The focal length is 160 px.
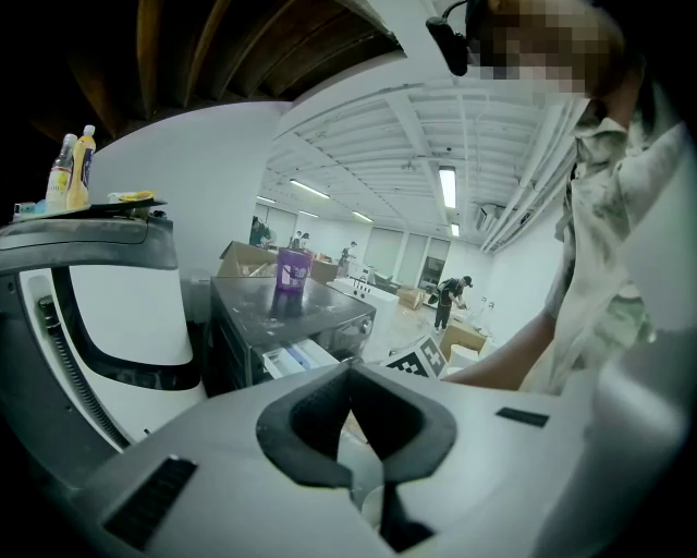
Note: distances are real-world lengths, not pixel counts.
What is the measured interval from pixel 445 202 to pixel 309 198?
3.665m

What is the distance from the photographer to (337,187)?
404.0cm

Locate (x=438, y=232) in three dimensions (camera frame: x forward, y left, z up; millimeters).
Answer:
(4470, -2728, 1455)

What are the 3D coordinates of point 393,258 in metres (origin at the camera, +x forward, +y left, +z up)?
(4.821, -1.391, 0.669)

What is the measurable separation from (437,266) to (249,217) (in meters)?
4.890

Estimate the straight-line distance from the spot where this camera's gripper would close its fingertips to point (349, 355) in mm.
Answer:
611

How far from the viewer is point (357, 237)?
4751mm

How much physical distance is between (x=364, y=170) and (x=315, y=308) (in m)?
3.190

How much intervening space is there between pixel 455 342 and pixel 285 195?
5449 millimetres

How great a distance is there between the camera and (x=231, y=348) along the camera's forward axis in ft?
1.370

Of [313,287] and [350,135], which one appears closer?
[313,287]

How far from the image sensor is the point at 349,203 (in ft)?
15.167

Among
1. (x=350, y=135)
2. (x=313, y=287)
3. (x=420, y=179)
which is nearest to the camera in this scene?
(x=313, y=287)

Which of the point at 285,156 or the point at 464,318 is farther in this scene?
the point at 464,318

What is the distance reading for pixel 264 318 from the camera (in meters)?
0.442

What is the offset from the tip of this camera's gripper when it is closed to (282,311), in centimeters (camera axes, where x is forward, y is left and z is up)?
(41.1, 22.4, -4.7)

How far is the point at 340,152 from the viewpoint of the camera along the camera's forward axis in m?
2.396

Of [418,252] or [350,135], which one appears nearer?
[350,135]

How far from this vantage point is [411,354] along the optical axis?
212 millimetres

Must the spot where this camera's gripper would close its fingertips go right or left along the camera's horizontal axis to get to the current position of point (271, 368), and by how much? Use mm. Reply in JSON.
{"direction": "left", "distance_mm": 189}

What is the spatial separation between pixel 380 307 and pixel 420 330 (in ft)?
3.691

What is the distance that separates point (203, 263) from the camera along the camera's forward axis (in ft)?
4.041

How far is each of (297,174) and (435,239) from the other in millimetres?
4335

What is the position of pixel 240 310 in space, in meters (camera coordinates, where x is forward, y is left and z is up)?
(0.446, 0.327, -0.089)

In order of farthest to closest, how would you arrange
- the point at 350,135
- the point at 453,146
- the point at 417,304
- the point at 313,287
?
the point at 417,304, the point at 350,135, the point at 453,146, the point at 313,287

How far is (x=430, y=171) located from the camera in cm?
188.6

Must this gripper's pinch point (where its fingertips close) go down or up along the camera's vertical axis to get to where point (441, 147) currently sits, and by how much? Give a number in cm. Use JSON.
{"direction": "up", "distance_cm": 175.7}
